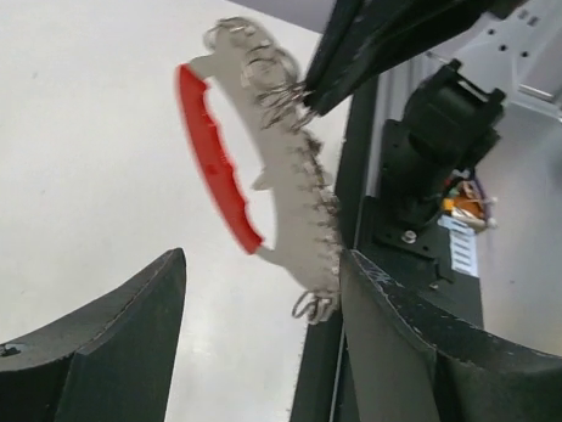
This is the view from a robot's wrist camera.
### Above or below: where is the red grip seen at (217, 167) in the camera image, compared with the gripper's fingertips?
The red grip seen at (217, 167) appears above the gripper's fingertips in the camera image.

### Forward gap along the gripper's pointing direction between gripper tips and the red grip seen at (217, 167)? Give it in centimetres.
Roughly 7.0 cm.

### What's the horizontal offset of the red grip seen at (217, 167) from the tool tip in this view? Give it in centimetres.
2.1 cm left, roughly.

